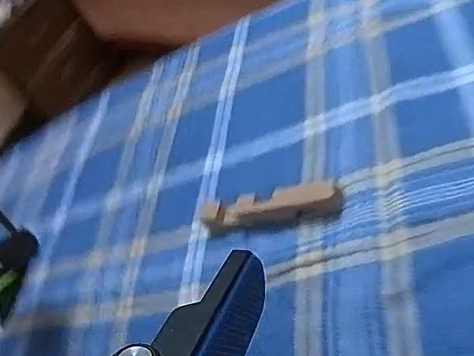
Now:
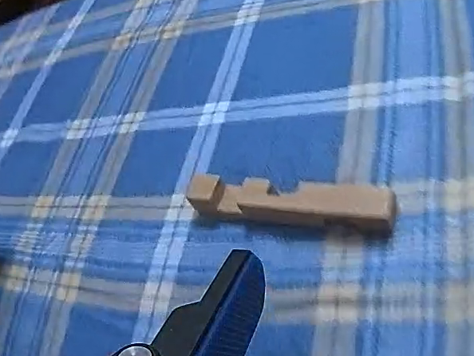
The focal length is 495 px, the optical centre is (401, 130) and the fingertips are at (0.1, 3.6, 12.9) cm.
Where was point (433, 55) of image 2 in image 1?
[361, 83]
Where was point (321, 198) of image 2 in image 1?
[290, 196]
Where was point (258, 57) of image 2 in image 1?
[239, 116]
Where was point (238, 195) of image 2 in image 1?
[234, 210]
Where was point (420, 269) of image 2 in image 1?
[362, 229]
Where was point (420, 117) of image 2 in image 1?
[354, 129]
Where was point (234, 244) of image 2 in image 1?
[234, 246]
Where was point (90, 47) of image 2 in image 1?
[112, 139]
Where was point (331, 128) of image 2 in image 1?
[295, 152]
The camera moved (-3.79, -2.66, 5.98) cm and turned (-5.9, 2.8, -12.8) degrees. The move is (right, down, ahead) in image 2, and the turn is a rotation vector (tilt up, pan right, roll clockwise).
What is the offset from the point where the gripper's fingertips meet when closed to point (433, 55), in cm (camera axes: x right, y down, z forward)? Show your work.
Match in image 1: (361, 83)
Lens distortion: small
Without the rotation = (361, 83) rotated by (5.9, -2.8, 12.8) degrees = (353, 20)
Disparity in x = 353 − 433 = -80 px
Pixels from centre = 353 − 401 = -48 px
Depth = (focal length × move right − pixels from centre × move ahead) / disparity = (495 × (-3.79) − (-48) × 5.98) / (-80) = (-1876.05 − (-287.04)) / (-80) = -1589.01 / (-80) = 19.9 cm
Right of the camera = (x − centre x) × depth / focal length = (433 − 401) × 19.9 / 495 = 1.3 cm
Down from the camera = (y − centre y) × depth / focal length = (55 − 130) × 19.9 / 495 = -3.0 cm
From the fingertips = (right, down, depth) − fingertips = (1.3, -3.0, 19.9) − (0.1, 3.6, 12.9) = (1.2, -6.6, 7.0) cm
Between the fingers? no
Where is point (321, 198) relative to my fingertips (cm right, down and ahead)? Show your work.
Match in image 1: (290, 196)
Lens distortion: small
Without the rotation = (290, 196) rotated by (5.9, -2.8, 12.8) degrees = (259, 117)
Disparity in y = 117 − 198 = -81 px
Pixels from centre = 117 − 130 = -13 px
Depth = (focal length × move down − pixels from centre × move ahead) / disparity = (495 × (-2.66) − (-13) × 5.98) / (-81) = (-1316.7 − (-77.74)) / (-81) = -1238.96 / (-81) = 15.3 cm
Right of the camera = (x − centre x) × depth / focal length = (321 − 401) × 15.3 / 495 = -2.5 cm
Down from the camera = (y − centre y) × depth / focal length = (198 − 130) × 15.3 / 495 = 2.1 cm
From the fingertips = (right, down, depth) − fingertips = (-2.5, 2.1, 15.3) − (0.1, 3.6, 12.9) = (-2.6, -1.5, 2.4) cm
Between the fingers? no
